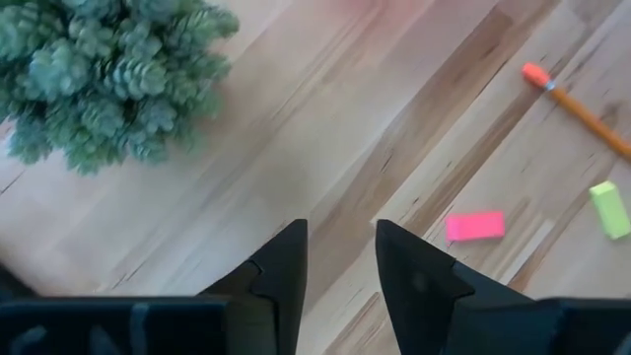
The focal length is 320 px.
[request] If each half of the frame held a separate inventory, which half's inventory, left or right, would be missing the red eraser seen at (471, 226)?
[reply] left
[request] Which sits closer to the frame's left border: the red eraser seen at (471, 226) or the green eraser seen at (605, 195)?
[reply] the red eraser
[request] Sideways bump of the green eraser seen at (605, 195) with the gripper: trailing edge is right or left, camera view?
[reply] left
